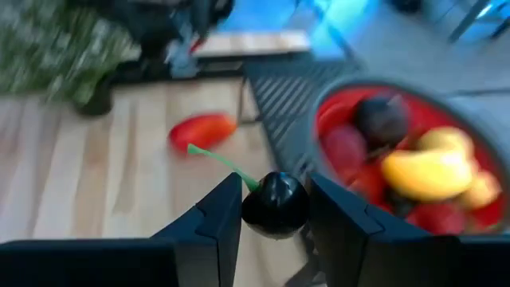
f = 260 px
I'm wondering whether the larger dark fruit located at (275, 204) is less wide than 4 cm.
Yes
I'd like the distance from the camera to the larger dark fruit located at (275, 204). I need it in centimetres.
9.3 cm
